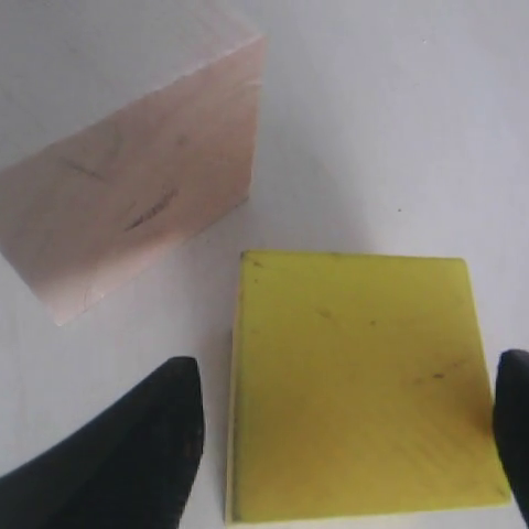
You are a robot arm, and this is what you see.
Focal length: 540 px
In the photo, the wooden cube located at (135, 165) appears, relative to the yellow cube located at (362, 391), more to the left.
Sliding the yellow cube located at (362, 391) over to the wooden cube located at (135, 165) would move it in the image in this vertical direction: up.
